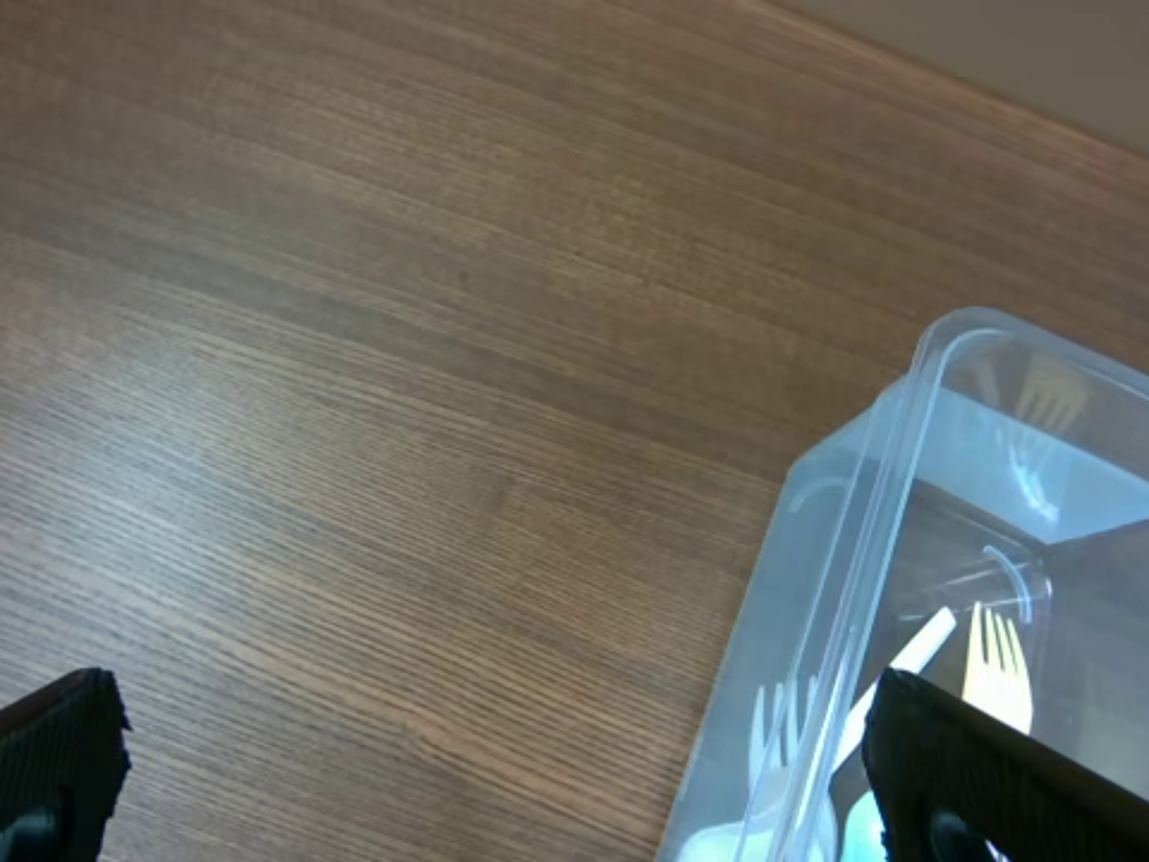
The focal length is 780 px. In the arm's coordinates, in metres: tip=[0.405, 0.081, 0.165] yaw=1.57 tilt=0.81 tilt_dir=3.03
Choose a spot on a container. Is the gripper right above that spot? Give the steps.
Container: at (1037, 489)
Going straight down, the gripper lands at: (436, 711)
Gap right in the image ~ 0.207 m
Gap up in the image ~ 0.074 m
Image right, in the arm's axes = (cos(yaw), sin(yaw)) = (cos(1.57), sin(1.57)) = (0.001, 1.000)
Image up, in the arm's axes = (-sin(yaw), cos(yaw)) = (-1.000, 0.001)
Move = gap right * image right + gap up * image up = 0.207 * (0.001, 1.000) + 0.074 * (-1.000, 0.001) = (-0.074, 0.207) m
Goal = tip + move = (0.405, 0.081) + (-0.074, 0.207) = (0.331, 0.288) m
Distance to move = sqrt((-0.074)**2 + 0.207**2) = 0.220 m
Lined up (within 0.02 m)? 0.220 >= 0.02, so no
